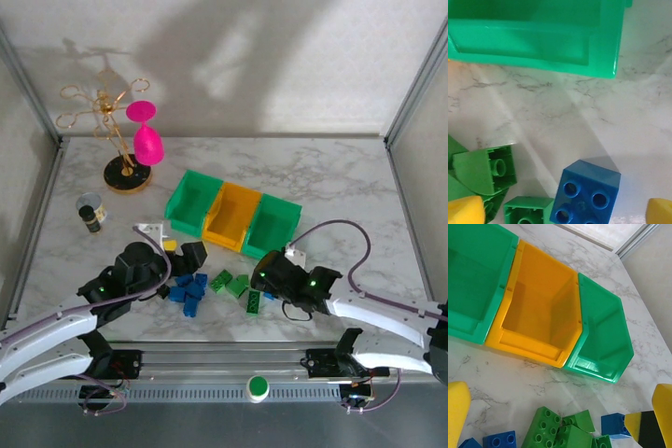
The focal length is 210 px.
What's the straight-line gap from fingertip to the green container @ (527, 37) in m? 0.093 m
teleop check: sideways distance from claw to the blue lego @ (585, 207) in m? 0.011 m right
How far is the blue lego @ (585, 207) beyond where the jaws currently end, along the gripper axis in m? 0.014 m
